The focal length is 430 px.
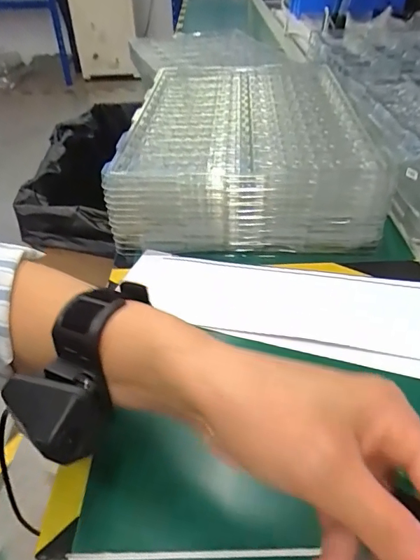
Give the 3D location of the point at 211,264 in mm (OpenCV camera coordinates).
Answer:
(1, -16, 427)

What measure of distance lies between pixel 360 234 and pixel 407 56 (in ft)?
1.628

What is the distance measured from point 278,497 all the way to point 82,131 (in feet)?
3.361

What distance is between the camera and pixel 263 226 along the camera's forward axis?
412 mm

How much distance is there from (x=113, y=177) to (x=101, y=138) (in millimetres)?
805

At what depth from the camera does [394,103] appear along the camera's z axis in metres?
0.572

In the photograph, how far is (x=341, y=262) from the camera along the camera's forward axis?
0.419 meters

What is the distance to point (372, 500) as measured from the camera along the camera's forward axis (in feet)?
0.489

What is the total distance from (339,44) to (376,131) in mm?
514

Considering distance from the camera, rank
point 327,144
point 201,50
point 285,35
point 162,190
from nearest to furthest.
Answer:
point 162,190, point 327,144, point 201,50, point 285,35

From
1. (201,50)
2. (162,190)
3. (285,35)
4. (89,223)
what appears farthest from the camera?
(285,35)

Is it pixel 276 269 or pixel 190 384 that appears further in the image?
pixel 276 269

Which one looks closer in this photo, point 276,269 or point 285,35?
point 276,269

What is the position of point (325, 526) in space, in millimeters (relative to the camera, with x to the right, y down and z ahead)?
(48, 102, 177)

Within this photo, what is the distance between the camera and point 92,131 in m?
1.106

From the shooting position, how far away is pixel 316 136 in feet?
1.522

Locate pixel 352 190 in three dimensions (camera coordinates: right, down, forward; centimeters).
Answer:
(12.8, -8.1, 38.4)

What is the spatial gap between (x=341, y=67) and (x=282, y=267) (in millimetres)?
418

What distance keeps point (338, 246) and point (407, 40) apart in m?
0.569

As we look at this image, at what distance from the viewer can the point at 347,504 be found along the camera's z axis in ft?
0.489

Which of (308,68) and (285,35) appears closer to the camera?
(308,68)

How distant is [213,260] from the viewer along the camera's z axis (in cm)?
43.0

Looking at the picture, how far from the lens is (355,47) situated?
813mm
